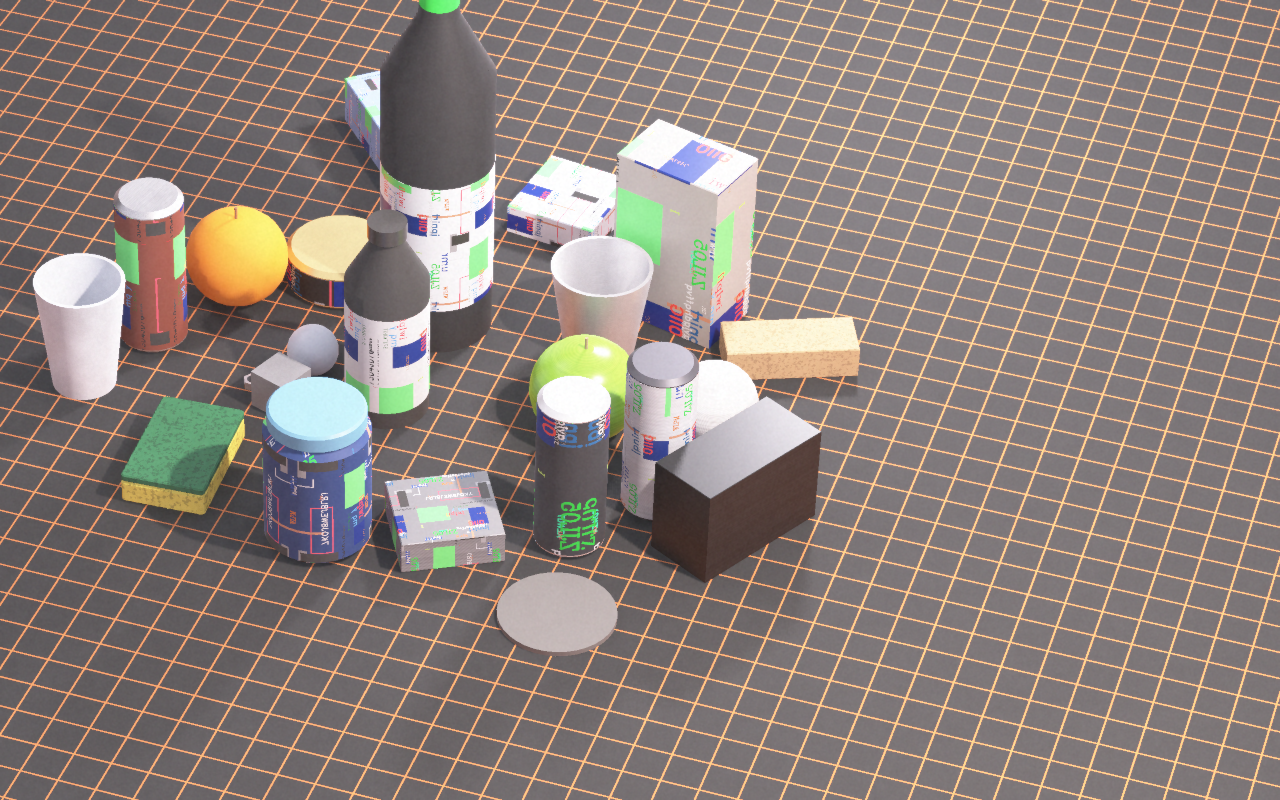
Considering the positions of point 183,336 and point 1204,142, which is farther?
point 1204,142

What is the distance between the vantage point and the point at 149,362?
3.330 metres

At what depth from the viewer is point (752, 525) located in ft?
10.363

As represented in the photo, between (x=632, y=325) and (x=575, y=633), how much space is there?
325mm

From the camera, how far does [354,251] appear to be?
3393 mm

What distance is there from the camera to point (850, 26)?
3.735 m

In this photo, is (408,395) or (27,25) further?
(27,25)

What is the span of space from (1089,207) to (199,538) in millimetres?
826

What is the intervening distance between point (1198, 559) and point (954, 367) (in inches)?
10.99

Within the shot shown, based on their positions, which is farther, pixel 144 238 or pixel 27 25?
pixel 27 25

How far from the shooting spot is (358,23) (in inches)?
146.05

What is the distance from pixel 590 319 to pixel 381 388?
17.5 cm

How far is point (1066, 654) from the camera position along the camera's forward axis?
3.104 metres

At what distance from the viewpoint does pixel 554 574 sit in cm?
314.5

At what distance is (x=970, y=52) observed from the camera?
371.0cm

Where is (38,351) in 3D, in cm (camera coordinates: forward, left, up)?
(333.5, 46.5, 3.7)

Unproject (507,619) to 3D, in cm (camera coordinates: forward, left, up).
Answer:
(310.5, 9.5, -15.8)
